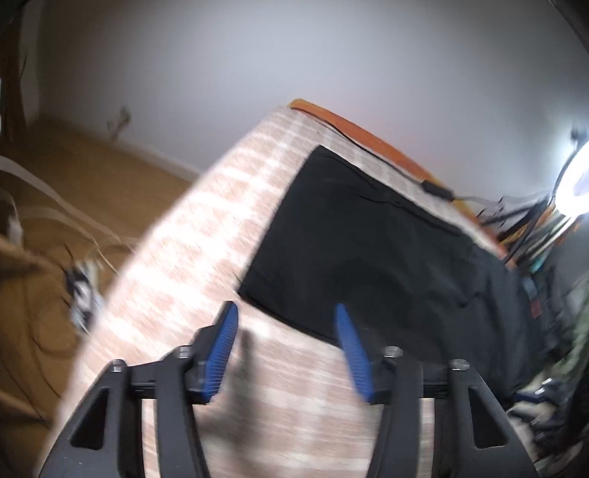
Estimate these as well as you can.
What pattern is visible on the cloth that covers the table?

The cloth that covers the table has a checked pattern.

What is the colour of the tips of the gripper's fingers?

The tips of the gripper's fingers are blue.

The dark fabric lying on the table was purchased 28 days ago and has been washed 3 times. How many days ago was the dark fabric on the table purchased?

The dark fabric on the table was purchased 28 days ago.

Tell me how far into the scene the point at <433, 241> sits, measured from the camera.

24.4 centimetres

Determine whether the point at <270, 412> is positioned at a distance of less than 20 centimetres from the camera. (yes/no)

yes

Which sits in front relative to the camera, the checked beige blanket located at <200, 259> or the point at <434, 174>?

the checked beige blanket located at <200, 259>

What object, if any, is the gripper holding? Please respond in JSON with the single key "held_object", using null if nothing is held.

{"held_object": null}

